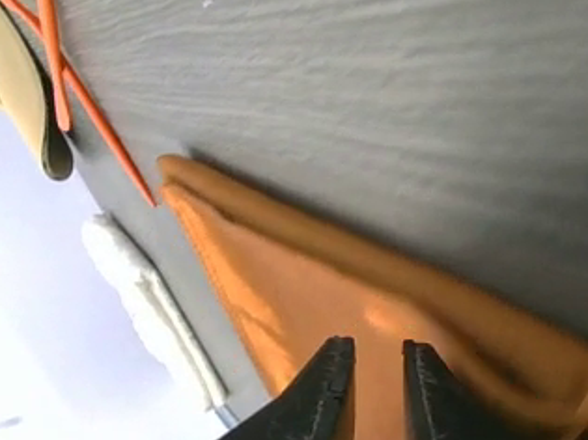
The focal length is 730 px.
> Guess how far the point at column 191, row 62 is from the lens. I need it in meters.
Its depth is about 0.235 meters.
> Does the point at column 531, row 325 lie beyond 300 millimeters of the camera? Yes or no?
No
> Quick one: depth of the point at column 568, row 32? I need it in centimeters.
It's 8.7 centimeters away.
